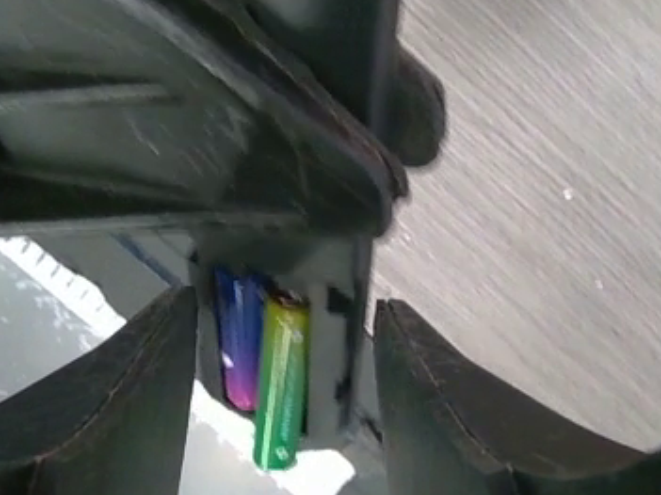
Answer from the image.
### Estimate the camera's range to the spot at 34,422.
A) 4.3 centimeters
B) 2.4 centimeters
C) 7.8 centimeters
C)

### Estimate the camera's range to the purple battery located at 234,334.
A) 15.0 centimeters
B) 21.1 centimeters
A)

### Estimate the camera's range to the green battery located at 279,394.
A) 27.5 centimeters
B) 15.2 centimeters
B)

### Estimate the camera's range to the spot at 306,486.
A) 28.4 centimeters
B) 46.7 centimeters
B)

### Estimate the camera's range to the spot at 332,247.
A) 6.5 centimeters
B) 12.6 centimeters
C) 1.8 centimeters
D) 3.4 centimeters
B)

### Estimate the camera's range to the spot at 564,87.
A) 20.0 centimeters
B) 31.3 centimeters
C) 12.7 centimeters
B)

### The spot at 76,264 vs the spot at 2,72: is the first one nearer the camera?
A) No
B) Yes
A)

